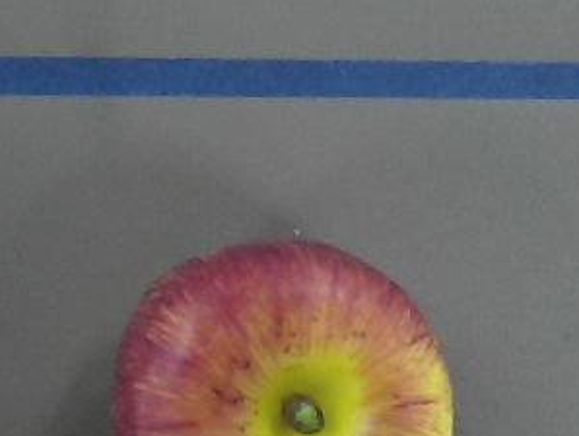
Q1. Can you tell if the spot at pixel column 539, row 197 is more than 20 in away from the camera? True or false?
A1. false

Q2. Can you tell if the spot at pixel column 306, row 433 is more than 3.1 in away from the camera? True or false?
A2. true

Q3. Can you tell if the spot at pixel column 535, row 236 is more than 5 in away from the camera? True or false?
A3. true

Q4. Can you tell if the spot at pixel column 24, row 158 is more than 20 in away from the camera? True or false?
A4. false

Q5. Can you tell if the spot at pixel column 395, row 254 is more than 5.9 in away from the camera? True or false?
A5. true

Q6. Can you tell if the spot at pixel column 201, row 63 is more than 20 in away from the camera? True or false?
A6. false

